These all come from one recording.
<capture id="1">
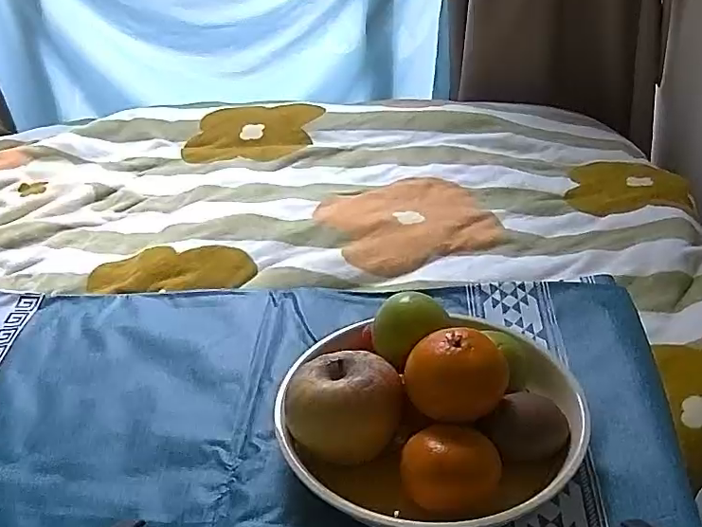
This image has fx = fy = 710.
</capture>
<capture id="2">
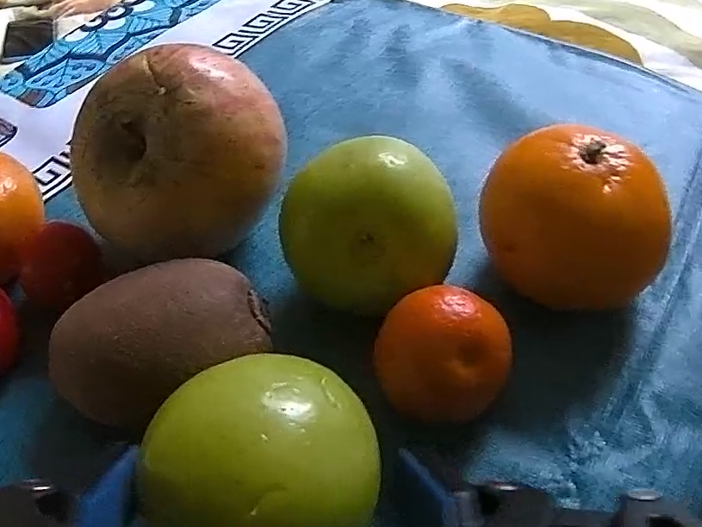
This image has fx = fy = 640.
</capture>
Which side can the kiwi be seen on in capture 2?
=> left
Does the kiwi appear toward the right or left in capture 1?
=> right
